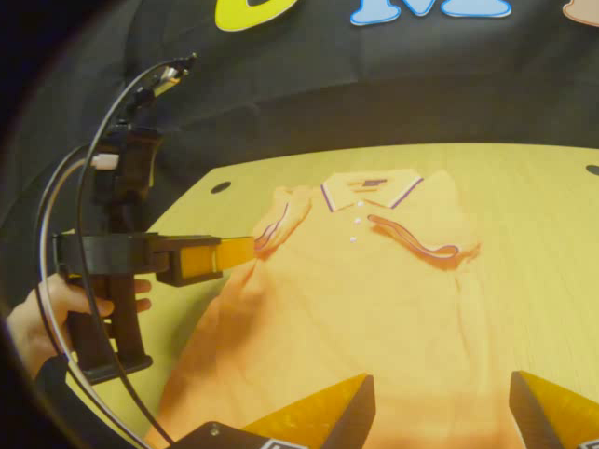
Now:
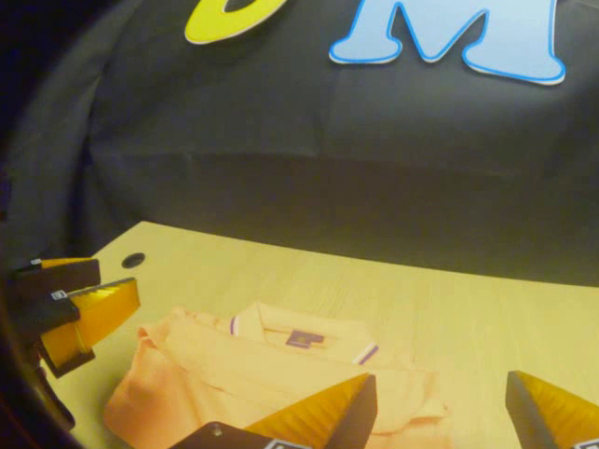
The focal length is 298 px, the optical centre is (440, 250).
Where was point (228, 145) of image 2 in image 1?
[287, 90]
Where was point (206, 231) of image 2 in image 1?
[276, 156]
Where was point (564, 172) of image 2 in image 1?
[530, 68]
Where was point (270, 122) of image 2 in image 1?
[318, 69]
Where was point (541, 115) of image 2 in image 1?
[503, 35]
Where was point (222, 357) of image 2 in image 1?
[320, 200]
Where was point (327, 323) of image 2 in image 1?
[387, 173]
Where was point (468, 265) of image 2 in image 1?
[478, 140]
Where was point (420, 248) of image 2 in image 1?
[442, 132]
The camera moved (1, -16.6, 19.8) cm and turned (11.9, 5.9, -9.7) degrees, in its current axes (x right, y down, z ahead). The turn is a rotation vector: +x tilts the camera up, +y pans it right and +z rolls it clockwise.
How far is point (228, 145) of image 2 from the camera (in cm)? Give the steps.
In image 1: (287, 90)
Lens distortion: too large to triangulate
Depth by eye ≈ 37.6 cm
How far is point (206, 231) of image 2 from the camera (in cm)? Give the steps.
In image 1: (276, 156)
Lens distortion: too large to triangulate
Depth by eye ≈ 43.6 cm
